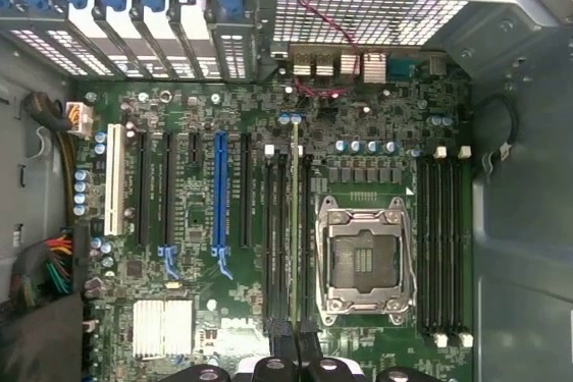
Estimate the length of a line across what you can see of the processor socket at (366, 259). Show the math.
True size ≈ 8.2 cm
Edge pixels: (366, 209), (366, 313)
Size in the image = 313 - 209 = 104 px
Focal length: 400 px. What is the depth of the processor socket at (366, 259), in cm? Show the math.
Depth = focal length × true size / size in the image = 400 × 8.2 / 104 = 31.5 cm
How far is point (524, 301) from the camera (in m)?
0.267
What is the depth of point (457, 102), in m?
0.335
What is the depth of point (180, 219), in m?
0.320
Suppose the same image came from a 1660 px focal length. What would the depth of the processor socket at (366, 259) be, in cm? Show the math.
Depth = focal length × true size / size in the image = 1660 × 8.2 / 104 = 130.9 cm
